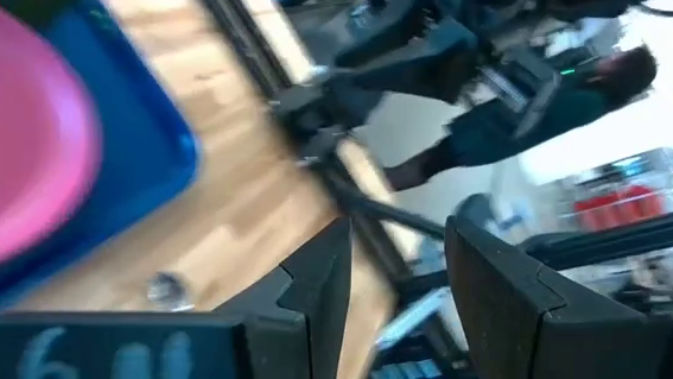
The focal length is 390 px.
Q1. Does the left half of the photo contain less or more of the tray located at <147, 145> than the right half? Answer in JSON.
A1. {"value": "more"}

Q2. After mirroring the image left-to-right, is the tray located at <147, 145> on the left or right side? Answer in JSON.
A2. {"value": "right"}

